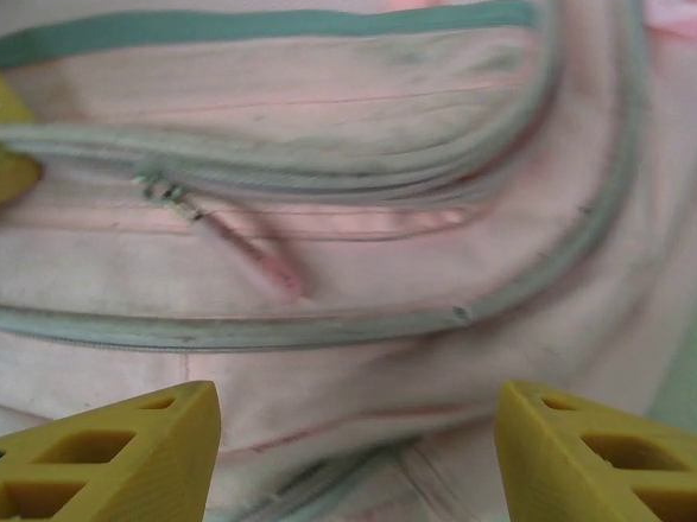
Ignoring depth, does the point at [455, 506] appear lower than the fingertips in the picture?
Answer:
yes
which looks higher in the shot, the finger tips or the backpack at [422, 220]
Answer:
the backpack at [422, 220]
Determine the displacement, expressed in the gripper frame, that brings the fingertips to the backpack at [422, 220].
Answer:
0.8 inches right, 0.4 inches up and 2.9 inches forward
